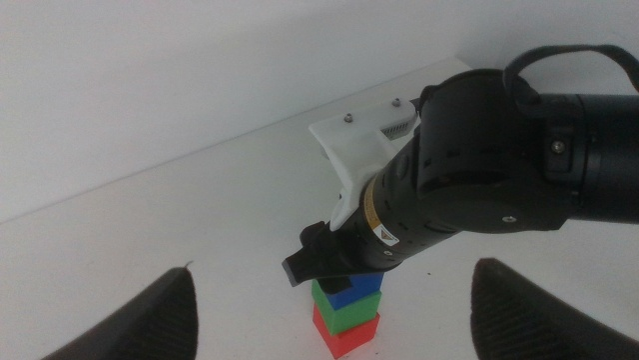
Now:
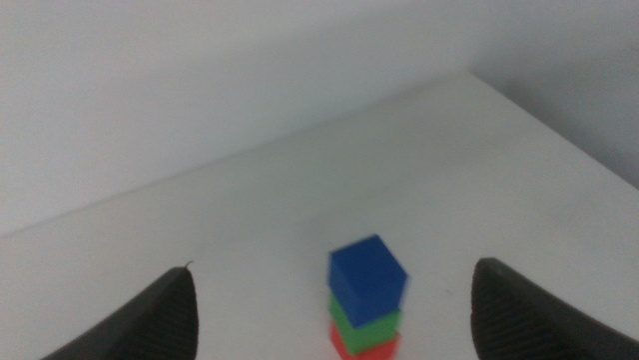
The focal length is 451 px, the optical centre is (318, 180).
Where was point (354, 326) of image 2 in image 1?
[335, 308]
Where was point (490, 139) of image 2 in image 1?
hidden
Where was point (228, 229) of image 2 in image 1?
[214, 214]
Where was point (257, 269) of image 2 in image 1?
[243, 253]
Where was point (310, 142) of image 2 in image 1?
[296, 127]
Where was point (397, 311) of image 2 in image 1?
[379, 293]
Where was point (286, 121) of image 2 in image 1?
[272, 106]
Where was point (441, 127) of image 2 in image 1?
hidden
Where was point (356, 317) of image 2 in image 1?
[338, 299]
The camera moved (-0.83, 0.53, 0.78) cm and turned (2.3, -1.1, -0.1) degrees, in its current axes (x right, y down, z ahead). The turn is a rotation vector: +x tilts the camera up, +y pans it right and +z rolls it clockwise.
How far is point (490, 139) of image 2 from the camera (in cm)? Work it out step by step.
In image 1: hidden, so can't triangulate
Depth by eye ≈ 75.4 cm
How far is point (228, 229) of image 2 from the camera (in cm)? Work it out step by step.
In image 1: (214, 214)
Lens distortion: small
With the camera's turn undone = (214, 214) rotated by (-2.3, 1.1, 0.1) degrees = (223, 232)
Parallax in x = 223 - 228 = -5 px, too small to triangulate
Depth by eye ≈ 61.0 cm
